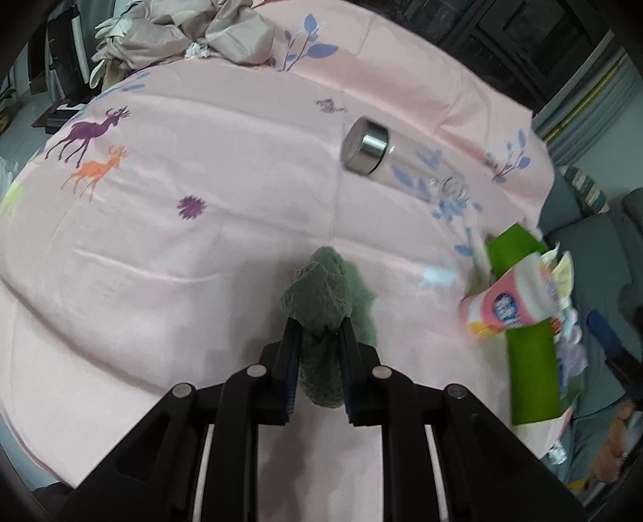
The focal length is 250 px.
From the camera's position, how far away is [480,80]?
414 millimetres

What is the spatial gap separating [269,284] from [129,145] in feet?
0.71

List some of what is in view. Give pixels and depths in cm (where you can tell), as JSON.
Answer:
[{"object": "bed", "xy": [200, 249], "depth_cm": 17.1}, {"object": "towel", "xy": [322, 292], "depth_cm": 10.3}, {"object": "box", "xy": [526, 353]}, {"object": "bottle", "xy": [386, 161], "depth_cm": 25.8}]

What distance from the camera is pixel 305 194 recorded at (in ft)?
0.77

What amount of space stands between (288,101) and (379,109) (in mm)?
230

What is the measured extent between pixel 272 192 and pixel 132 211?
0.13 m

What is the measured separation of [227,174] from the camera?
0.21 meters

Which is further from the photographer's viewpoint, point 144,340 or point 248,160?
point 248,160

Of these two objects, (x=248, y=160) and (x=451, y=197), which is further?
(x=451, y=197)

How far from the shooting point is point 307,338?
10.7 centimetres

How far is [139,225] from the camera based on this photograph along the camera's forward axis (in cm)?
15.7

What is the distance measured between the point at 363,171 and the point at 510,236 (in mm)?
234

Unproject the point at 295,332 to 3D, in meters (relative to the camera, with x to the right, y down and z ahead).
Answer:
(-0.011, 0.029, 0.101)

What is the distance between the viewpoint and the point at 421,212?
301mm

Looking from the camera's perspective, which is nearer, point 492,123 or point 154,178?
point 154,178

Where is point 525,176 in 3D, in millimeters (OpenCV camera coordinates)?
(589, -250, 499)

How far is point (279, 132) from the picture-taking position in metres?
0.27

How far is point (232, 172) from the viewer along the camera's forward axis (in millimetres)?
214
